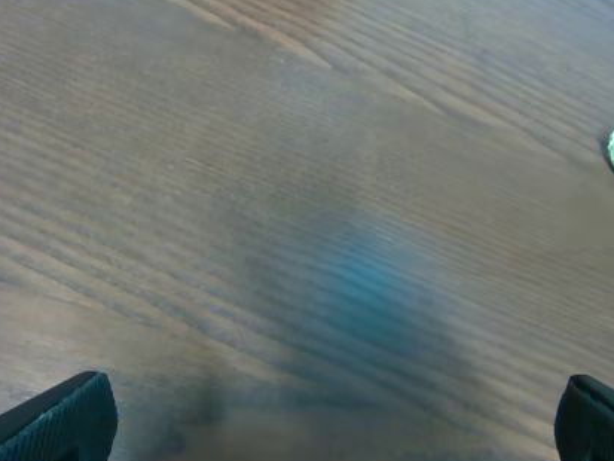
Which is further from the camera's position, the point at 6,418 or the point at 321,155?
the point at 321,155

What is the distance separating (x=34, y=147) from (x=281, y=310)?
0.427 ft

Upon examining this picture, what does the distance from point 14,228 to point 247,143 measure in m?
0.11

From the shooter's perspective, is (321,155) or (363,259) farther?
(321,155)

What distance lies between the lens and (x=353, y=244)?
0.23 m

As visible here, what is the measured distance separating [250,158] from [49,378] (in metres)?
0.13

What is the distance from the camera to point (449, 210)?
25.4 centimetres

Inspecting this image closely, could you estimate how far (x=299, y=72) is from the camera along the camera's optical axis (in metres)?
0.28

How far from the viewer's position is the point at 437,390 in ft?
0.66

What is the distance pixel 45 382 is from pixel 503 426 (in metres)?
0.18

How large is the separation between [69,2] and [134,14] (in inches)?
1.32

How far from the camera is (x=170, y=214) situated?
215 millimetres

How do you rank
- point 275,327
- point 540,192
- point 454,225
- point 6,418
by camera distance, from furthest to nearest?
point 540,192 → point 454,225 → point 275,327 → point 6,418

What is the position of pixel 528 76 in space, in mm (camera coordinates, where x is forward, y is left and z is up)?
(335, -158, 110)

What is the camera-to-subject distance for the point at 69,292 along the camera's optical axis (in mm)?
189

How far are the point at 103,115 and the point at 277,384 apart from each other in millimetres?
150

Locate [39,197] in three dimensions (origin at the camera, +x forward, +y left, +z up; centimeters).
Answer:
(20.6, 11.1, 1.4)

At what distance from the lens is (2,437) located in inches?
2.71

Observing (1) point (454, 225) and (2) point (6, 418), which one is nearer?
(2) point (6, 418)

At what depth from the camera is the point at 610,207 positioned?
0.29 m

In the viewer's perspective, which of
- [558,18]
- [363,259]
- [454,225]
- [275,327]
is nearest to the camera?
[275,327]

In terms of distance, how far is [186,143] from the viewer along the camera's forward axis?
0.24 metres

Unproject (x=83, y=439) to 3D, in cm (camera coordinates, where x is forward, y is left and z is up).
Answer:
(8.7, 4.0, -3.7)
